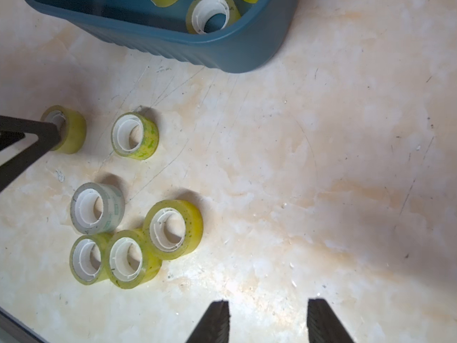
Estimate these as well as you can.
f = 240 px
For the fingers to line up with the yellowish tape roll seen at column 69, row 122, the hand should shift 202 mm to the left.
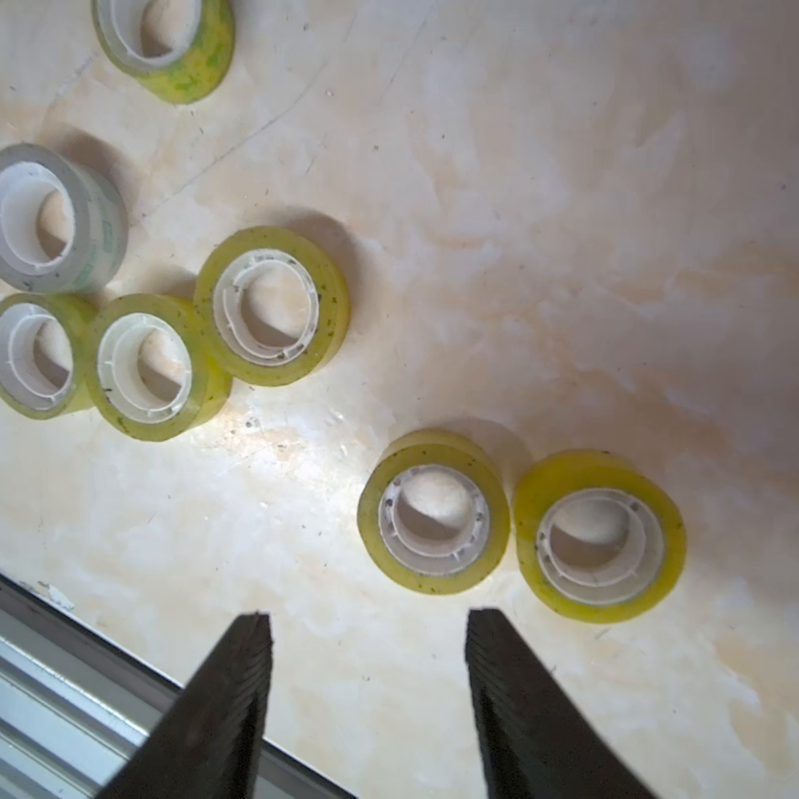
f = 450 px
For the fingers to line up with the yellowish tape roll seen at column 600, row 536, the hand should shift 82 mm to the right.
